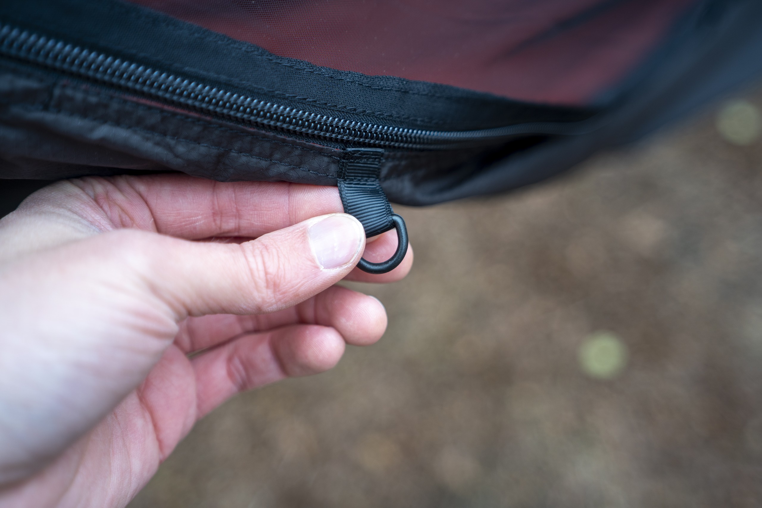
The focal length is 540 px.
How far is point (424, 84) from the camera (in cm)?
15.7
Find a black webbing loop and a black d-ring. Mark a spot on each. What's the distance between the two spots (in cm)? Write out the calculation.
Black webbing loop: at (370, 203), depth ≈ 15.3 cm
Black d-ring: at (396, 255), depth ≈ 15.1 cm
Difference across the image ≈ 1.6 cm
Depth difference = 15.3 − 15.1 = 0.2 cm
Distance = √(difference across the image² + depth difference²) = √(1.6² + 0.2²) = 1.6 cm
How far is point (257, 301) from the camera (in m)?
0.138
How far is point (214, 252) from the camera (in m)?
0.133
